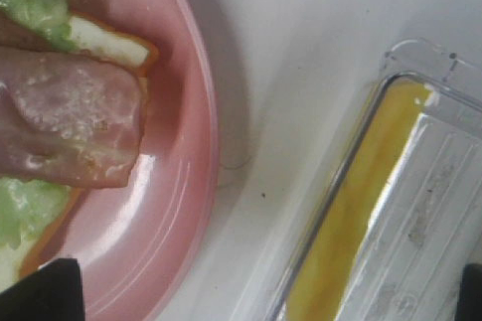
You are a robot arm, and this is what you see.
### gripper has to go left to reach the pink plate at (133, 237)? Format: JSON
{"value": true}

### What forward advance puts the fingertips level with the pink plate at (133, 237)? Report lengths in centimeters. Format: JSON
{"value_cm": 7.8}

